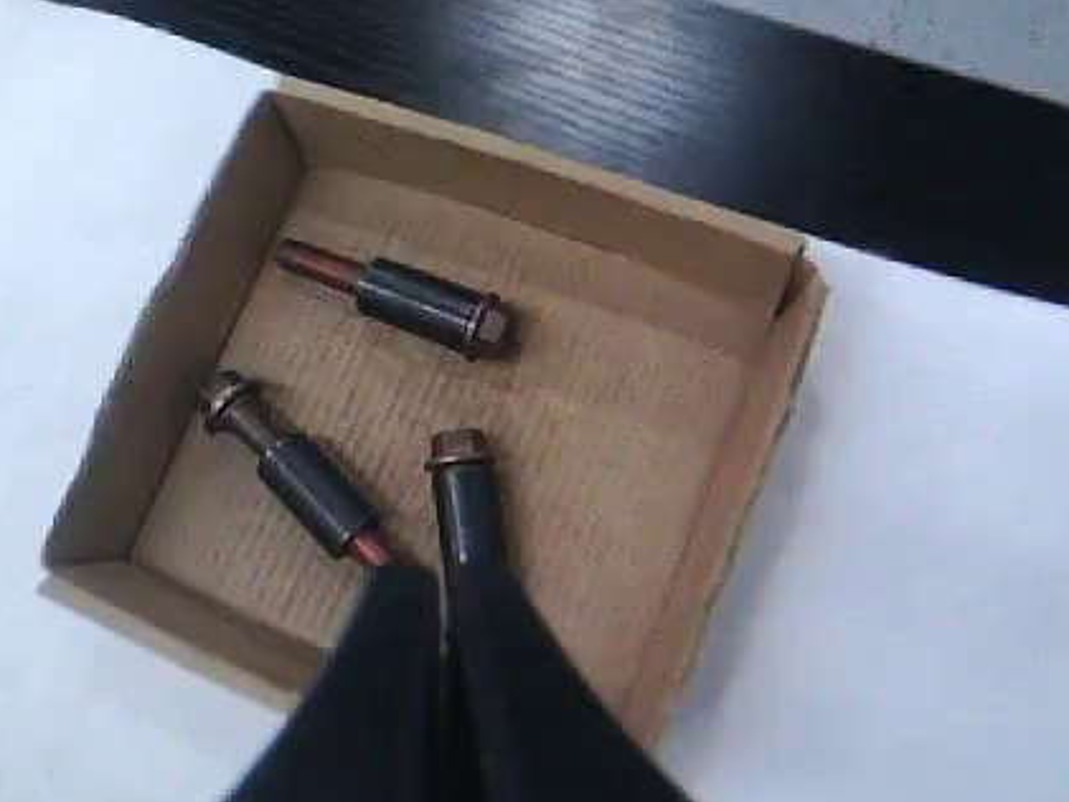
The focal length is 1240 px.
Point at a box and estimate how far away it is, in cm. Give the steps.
Location: (638, 402)
Endpoints: (140, 320), (737, 534)
Size in the image = √((737 − 140)² + (534 − 320)²) = 634 px
Physical size ≈ 17.3 cm
Depth = focal length × physical size ÷ size in the image = 1240 × 17.3 ÷ 634 = 33.8 cm
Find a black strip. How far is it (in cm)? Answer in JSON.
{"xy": [836, 140], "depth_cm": 37.8}
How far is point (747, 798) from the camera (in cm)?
33.1
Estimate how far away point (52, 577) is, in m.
0.334
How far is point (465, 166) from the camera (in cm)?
36.0
